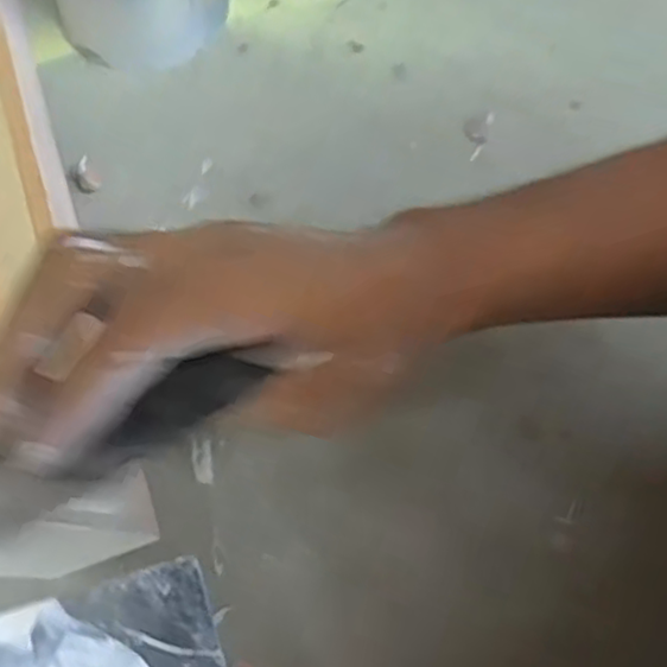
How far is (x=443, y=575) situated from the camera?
0.59 meters

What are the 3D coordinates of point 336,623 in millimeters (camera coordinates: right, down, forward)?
(0, 208, 559)

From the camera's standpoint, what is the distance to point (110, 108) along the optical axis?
705mm

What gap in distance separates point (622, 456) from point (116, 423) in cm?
52.3

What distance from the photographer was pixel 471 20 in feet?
2.64

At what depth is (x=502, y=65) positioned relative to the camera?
78.5cm

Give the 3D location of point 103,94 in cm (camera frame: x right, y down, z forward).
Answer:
(-21.0, -21.3, 71.5)

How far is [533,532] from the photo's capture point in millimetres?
605

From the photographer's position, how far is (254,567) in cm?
55.5

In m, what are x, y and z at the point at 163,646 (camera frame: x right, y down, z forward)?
(-0.055, 0.100, 0.241)

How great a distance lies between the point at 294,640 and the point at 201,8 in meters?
0.54

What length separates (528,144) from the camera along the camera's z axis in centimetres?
74.6

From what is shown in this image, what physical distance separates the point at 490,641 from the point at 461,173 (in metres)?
0.39

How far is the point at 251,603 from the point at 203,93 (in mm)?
443

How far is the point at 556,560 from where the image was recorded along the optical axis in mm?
604

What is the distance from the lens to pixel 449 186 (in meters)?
0.73

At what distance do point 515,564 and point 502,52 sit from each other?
1.536 feet

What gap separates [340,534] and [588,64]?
0.51m
